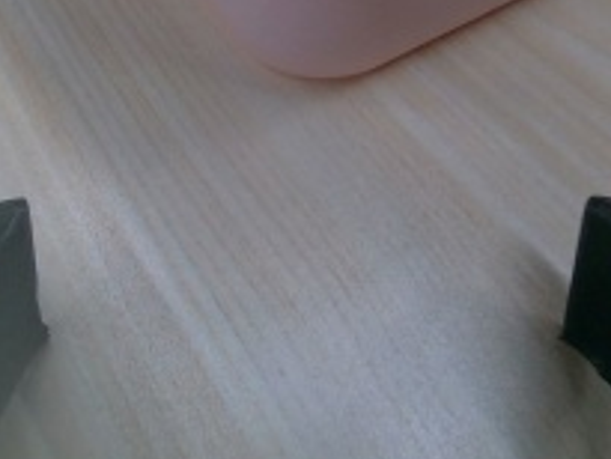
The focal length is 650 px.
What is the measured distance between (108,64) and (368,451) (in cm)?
8.4

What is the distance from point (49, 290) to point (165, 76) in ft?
0.152

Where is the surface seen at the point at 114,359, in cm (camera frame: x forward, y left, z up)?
(9.8, 2.9, -2.0)

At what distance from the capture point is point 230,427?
96 mm

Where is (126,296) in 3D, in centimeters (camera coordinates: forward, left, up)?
(10.3, 2.9, -1.1)

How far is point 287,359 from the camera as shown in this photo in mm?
100

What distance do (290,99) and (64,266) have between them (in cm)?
5.1

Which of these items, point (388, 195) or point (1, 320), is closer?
point (1, 320)

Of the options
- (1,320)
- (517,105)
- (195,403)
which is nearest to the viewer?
(1,320)

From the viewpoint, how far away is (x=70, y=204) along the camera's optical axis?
0.358ft

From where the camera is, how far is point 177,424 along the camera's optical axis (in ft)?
0.312

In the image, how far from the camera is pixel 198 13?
0.423ft

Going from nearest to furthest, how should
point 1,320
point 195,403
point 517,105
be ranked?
point 1,320
point 195,403
point 517,105

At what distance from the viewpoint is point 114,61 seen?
12.3 cm

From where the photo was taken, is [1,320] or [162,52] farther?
[162,52]

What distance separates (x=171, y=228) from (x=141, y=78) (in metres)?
0.033

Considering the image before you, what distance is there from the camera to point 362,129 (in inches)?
4.69

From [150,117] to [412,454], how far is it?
0.072m

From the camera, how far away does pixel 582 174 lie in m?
0.118

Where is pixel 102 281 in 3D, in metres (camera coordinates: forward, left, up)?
(0.103, 0.033, -0.009)

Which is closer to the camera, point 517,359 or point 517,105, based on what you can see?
point 517,359

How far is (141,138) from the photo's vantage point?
0.378ft

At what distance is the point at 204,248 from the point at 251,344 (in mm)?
18
